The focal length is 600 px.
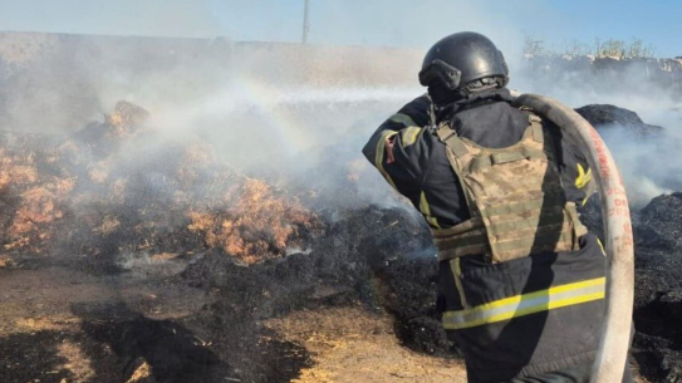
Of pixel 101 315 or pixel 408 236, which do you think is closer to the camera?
pixel 101 315

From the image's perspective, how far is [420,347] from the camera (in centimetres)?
512

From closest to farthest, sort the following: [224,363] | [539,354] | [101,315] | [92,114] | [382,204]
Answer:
[539,354]
[224,363]
[101,315]
[382,204]
[92,114]

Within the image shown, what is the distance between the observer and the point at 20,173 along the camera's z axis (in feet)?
29.3

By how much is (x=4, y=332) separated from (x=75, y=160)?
5.16 metres

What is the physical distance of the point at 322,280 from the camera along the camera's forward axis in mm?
6693

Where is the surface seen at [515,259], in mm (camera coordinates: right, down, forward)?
(622, 245, 2234)

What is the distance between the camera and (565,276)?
2261 millimetres

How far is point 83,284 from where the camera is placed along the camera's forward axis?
642cm

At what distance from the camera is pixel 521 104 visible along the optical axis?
8.46 ft

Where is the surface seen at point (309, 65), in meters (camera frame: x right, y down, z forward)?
(-0.76, -2.95, 14.19)

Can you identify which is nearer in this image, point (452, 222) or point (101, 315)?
point (452, 222)

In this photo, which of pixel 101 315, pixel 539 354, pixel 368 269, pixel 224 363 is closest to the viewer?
pixel 539 354

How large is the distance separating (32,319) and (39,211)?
3.54m

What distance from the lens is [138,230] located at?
802cm

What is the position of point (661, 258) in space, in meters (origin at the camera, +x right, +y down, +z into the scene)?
(3.63, 0.77, 7.27)

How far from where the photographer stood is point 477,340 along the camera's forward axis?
227 centimetres

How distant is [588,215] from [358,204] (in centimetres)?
298

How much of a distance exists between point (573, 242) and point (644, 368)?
10.7 ft

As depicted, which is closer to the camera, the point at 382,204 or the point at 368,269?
the point at 368,269

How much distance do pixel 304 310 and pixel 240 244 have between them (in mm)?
2008

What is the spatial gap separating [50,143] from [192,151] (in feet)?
8.70

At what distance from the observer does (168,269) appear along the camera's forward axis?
280 inches
